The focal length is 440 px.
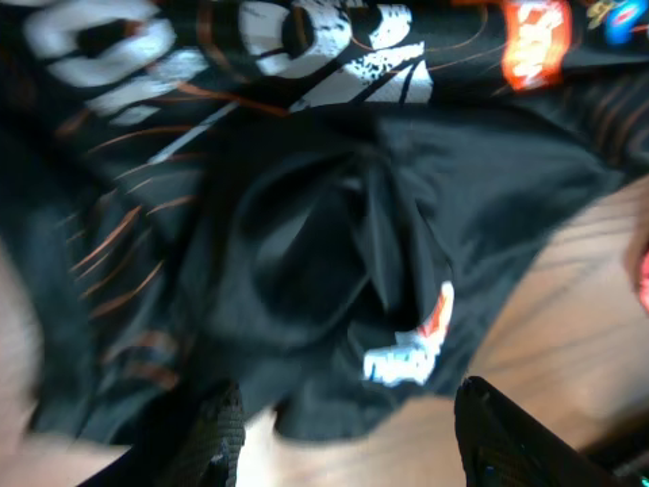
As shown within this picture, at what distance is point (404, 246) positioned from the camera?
170 millimetres

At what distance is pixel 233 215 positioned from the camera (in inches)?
5.60

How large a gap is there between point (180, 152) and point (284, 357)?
0.290 ft

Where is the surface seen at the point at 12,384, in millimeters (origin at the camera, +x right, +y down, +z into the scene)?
(-102, 47, 150)

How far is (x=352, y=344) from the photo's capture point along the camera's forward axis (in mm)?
185

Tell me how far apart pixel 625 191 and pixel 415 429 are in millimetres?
174

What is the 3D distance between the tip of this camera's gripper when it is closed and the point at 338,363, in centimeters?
9.7

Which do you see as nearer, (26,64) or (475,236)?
(26,64)

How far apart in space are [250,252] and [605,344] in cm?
26.4

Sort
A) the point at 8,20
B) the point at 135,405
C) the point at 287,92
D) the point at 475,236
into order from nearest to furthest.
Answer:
the point at 8,20
the point at 287,92
the point at 135,405
the point at 475,236

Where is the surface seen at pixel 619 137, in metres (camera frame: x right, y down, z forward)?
(0.136, -0.049, 0.192)

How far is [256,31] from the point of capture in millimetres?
130

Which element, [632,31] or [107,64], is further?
[632,31]

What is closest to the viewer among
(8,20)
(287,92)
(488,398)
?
(488,398)

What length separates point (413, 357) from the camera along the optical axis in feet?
0.648

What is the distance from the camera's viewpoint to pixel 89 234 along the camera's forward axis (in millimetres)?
137

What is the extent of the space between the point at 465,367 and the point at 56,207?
0.201 meters

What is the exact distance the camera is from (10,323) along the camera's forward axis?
0.464ft

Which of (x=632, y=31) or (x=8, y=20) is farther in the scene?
(x=632, y=31)

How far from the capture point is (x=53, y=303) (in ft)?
0.468

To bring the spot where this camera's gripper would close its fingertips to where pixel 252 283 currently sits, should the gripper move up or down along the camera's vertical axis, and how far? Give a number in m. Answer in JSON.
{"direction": "up", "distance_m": 0.020}

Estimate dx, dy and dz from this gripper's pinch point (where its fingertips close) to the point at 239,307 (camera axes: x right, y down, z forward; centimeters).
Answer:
(-3.4, -1.1, 6.2)

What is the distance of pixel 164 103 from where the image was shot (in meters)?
0.130

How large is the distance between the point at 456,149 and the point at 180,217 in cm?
10.2

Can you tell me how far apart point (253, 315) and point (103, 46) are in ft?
0.308

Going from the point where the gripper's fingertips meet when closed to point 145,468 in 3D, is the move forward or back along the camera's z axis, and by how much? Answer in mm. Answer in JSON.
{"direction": "back", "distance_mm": 36}

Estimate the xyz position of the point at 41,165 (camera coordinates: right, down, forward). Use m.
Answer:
(-0.078, -0.021, 0.125)
